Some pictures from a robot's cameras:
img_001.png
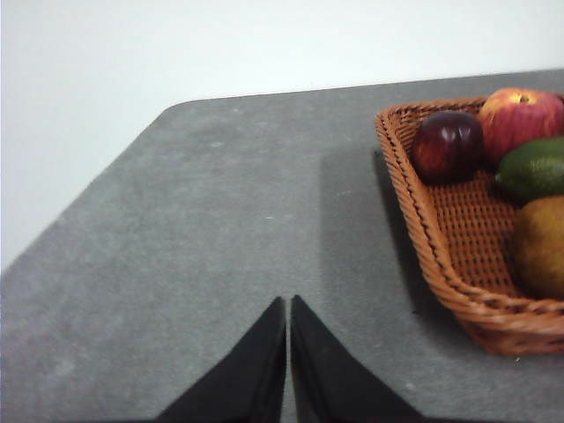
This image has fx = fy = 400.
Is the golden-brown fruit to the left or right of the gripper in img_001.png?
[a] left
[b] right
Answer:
b
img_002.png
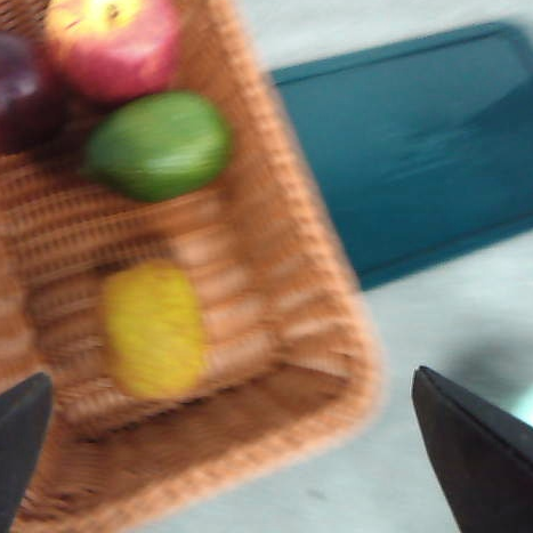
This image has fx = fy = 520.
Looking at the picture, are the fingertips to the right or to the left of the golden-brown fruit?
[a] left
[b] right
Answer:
b
